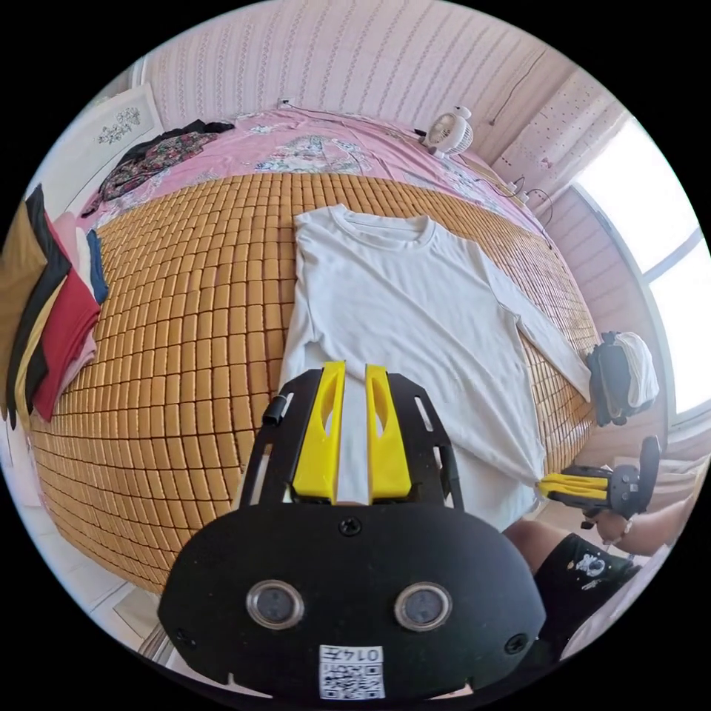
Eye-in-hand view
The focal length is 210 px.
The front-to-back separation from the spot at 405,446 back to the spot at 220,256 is 19 centimetres.
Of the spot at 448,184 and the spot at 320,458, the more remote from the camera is the spot at 448,184.
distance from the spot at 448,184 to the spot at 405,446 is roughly 86 centimetres
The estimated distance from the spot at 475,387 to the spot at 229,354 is 36 centimetres.
